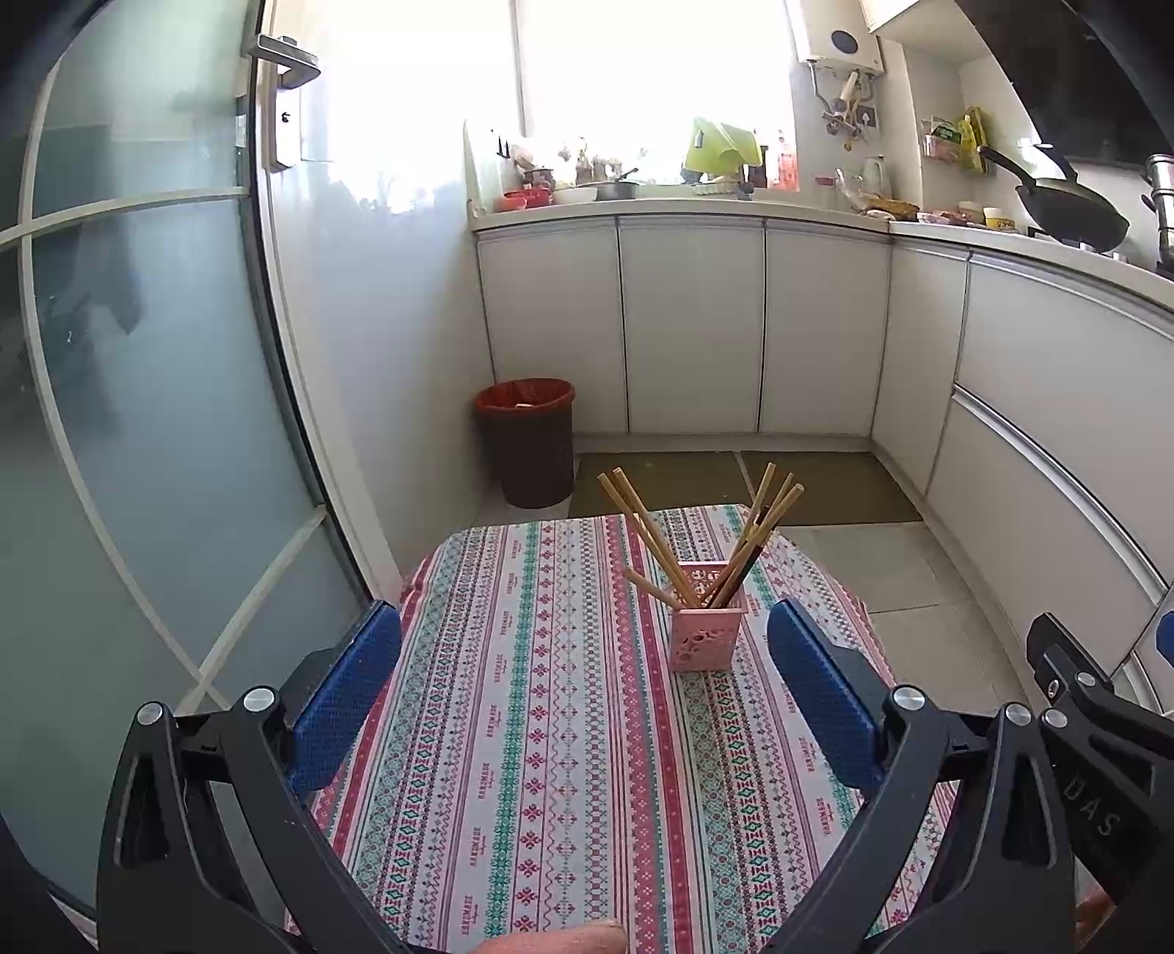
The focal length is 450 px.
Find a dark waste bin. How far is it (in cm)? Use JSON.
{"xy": [525, 441], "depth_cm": 111.7}
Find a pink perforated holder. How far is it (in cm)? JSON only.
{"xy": [706, 624], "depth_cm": 41.6}
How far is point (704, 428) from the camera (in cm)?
135.6
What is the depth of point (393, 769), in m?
0.362
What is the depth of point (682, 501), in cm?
120.7
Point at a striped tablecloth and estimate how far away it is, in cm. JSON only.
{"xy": [529, 734], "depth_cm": 40.3}
